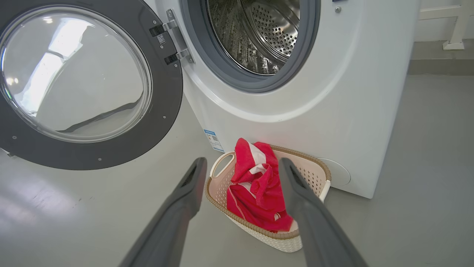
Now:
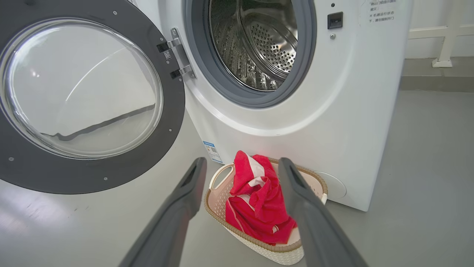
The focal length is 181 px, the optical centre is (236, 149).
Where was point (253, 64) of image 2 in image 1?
[254, 48]
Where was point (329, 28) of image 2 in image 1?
[333, 1]
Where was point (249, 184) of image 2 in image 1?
[250, 171]
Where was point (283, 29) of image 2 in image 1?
[286, 9]
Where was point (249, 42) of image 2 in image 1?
[249, 25]
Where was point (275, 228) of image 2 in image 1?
[277, 216]
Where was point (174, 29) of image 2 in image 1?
[170, 11]
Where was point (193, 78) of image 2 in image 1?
[191, 62]
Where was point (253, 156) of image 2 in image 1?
[254, 143]
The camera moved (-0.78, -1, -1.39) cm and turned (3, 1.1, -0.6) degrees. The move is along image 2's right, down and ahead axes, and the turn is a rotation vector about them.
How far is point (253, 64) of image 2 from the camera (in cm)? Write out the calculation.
Same point in image 1: (254, 48)
Lens distortion: small
With the camera's turn undone = (254, 48) rotated by (-3, -1.1, 0.6) degrees = (251, 60)
Disparity in y = 60 − 64 = -4 px, too small to triangulate
Depth ≈ 81.0 cm
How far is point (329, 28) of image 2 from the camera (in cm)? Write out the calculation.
Same point in image 1: (333, 1)
Lens distortion: too large to triangulate
Depth ≈ 29.5 cm
